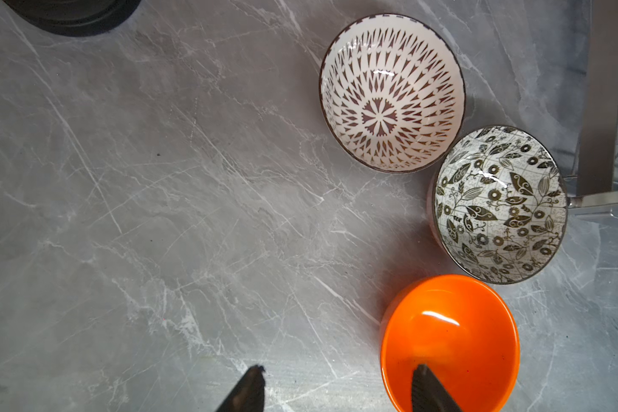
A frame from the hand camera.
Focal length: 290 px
**Question:** How much does the wrist need to advance for the fingertips to be even with the orange bowl at (x=449, y=325)?
**Answer:** 12 cm.

**Question:** Determine if the white lattice bowl at (x=393, y=87) is positioned left of the end effector.
**Answer:** No.

**Question:** Fingertips to the leaf-patterned bowl at (x=498, y=195), what's the distance?
**Answer:** 24 cm.

**Question:** What is the projected distance from the fingertips to the white lattice bowl at (x=393, y=87) along the approach direction?
**Answer:** 22 cm.

**Question:** How much higher or lower than the tool line is the white lattice bowl at (x=393, y=87), as seen by the wrist camera?
**Answer:** 7 cm up.

**Question:** Looking at this frame, should the TCP go left to align with the orange bowl at (x=449, y=325)?
**Answer:** No.

